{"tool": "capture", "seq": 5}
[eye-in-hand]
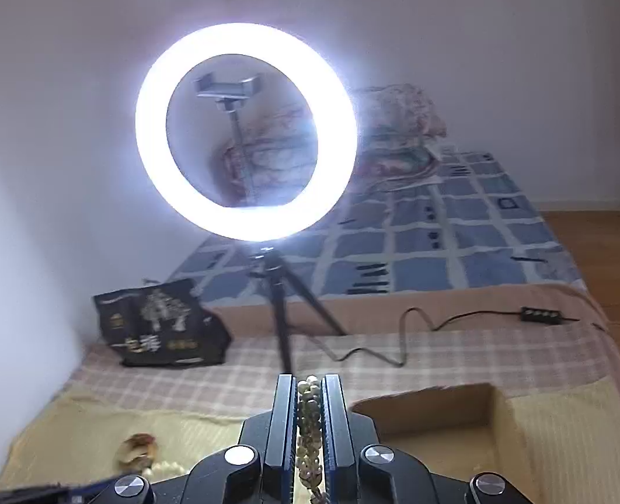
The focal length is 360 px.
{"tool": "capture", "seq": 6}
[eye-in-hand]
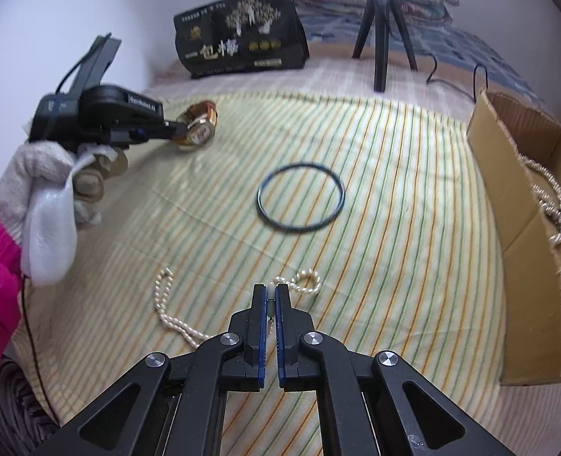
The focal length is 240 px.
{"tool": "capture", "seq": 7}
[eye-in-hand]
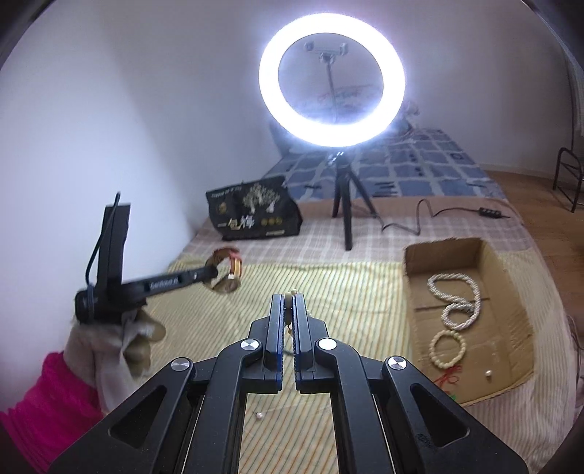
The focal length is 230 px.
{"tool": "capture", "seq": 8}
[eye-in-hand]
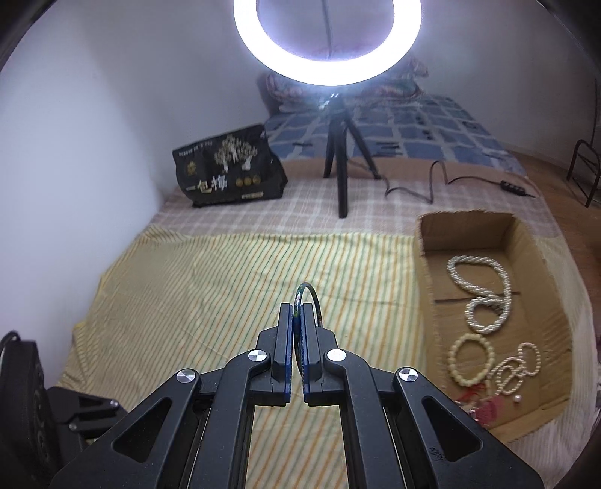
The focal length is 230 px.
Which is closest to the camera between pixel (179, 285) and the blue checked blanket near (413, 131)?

pixel (179, 285)

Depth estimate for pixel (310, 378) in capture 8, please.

71 mm

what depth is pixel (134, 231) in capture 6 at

200 mm

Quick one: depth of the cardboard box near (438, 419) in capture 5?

350 mm

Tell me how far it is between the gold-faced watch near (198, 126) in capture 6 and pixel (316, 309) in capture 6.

215 mm

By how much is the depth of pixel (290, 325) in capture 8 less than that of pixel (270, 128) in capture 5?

1025 mm

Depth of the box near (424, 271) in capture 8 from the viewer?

200 mm

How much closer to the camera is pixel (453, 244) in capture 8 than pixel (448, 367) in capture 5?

182 mm

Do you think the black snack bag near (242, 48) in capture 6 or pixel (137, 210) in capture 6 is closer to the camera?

pixel (137, 210) in capture 6

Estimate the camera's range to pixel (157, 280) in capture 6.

170 mm

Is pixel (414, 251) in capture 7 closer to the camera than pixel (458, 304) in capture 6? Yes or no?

no

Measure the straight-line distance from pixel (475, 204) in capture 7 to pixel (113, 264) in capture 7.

742 mm

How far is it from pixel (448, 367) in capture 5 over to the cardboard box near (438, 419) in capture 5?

108 mm

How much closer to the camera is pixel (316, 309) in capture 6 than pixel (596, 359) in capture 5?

219 mm

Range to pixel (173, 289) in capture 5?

532 mm

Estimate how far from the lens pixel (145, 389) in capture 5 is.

530 mm

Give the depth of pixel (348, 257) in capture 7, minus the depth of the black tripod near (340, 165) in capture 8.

90 mm

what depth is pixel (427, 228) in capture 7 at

438 mm

